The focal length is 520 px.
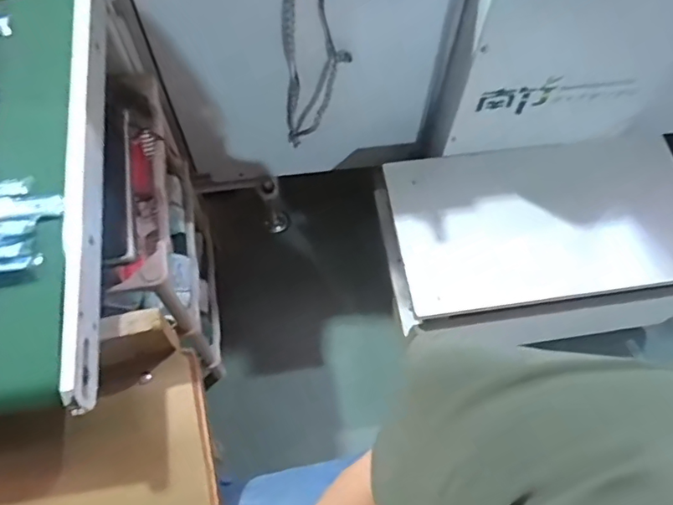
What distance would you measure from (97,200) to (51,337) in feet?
0.52

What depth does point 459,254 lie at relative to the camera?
0.93 m

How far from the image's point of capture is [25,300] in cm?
46.2

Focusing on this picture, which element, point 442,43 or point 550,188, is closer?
point 442,43

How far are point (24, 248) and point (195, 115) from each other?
0.53 m

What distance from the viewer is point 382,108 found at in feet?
3.46

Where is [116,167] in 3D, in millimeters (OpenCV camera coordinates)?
(-256, -97, 630)

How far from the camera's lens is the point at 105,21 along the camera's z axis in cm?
69.0

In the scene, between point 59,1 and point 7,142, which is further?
point 59,1

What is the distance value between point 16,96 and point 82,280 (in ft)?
0.73

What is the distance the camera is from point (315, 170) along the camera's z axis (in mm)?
1126

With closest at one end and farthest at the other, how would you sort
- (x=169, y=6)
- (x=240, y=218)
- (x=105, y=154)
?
(x=105, y=154), (x=169, y=6), (x=240, y=218)

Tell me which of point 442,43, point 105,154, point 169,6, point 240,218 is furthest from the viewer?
point 240,218

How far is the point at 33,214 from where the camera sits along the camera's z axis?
492 mm

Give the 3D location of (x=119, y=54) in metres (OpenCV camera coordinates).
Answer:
(-0.295, -0.265, 0.745)

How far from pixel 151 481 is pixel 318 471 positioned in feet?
0.58

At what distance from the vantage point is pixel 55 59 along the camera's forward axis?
1.931 ft

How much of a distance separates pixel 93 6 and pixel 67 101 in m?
0.15

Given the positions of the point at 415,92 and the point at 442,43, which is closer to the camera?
the point at 442,43

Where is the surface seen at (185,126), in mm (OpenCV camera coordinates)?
(-268, -220, 961)

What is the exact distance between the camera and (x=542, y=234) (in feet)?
3.13

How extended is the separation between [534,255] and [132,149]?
26.90 inches

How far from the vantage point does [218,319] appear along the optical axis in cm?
103.2
